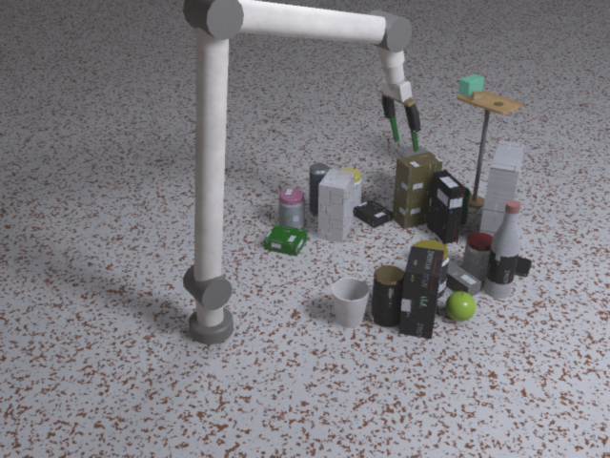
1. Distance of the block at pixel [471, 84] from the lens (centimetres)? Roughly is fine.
175
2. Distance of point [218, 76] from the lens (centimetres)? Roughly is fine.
117
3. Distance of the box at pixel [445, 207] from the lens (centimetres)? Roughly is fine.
169
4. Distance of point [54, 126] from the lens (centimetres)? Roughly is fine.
234
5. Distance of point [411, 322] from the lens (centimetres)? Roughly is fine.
143
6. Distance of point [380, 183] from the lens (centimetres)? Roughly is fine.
200
